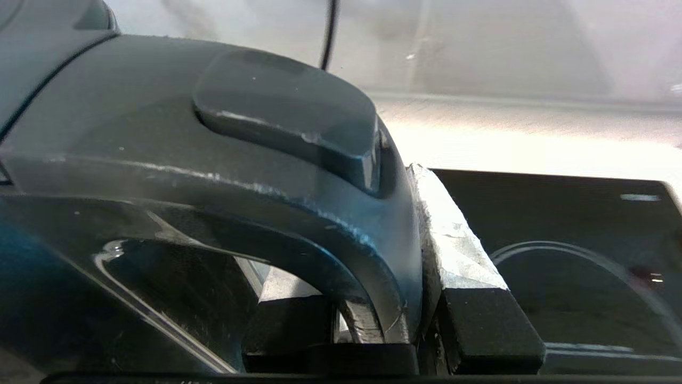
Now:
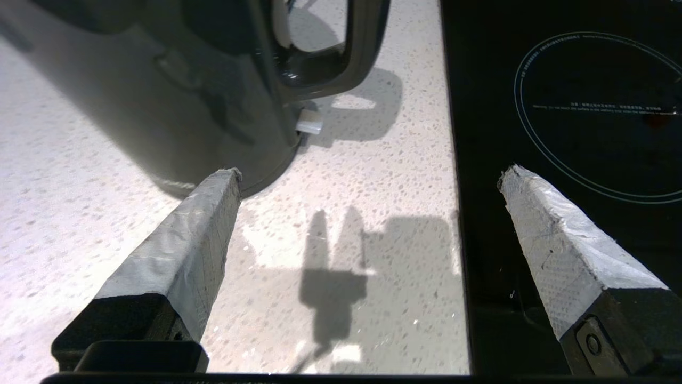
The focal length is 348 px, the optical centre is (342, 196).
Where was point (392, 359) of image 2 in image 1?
out of view
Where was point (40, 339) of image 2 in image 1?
out of view
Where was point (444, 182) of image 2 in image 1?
out of view
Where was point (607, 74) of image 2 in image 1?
[573, 296]
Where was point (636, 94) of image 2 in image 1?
[609, 325]
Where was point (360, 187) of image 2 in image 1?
out of view
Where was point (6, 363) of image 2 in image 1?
out of view
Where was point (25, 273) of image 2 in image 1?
out of view
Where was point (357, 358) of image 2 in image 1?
out of view
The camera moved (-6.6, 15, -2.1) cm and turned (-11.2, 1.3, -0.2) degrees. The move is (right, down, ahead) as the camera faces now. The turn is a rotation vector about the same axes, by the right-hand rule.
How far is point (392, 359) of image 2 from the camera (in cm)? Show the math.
Same point in image 1: out of view, so can't triangulate
Depth by eye ≈ 23.9 cm
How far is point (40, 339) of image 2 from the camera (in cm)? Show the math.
Same point in image 1: out of view, so can't triangulate
Depth by eye ≈ 23.0 cm
